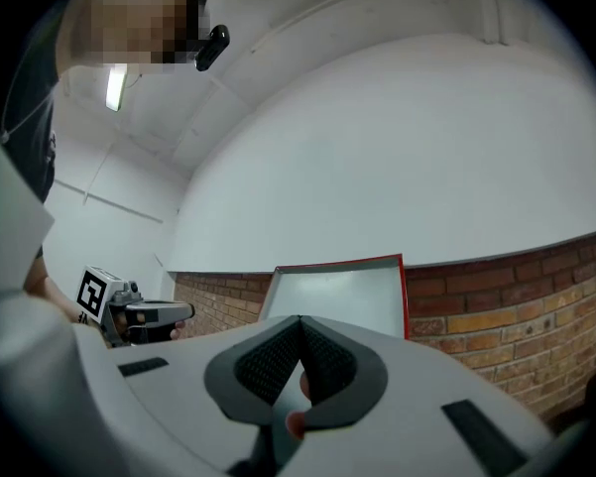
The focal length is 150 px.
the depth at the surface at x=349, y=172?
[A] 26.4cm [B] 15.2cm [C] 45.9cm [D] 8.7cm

C

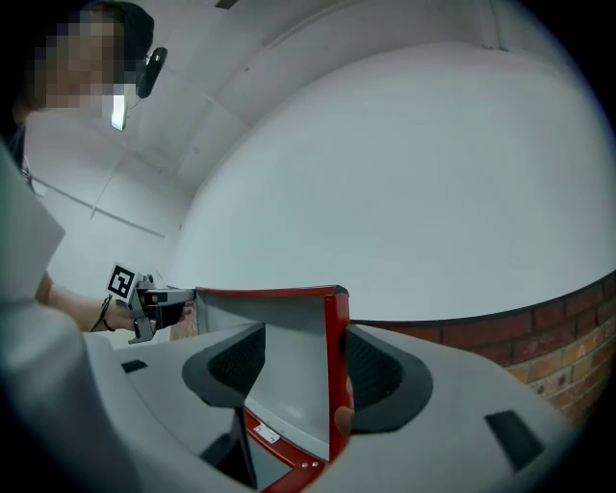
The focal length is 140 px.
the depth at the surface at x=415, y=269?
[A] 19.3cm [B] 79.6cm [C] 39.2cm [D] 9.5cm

A

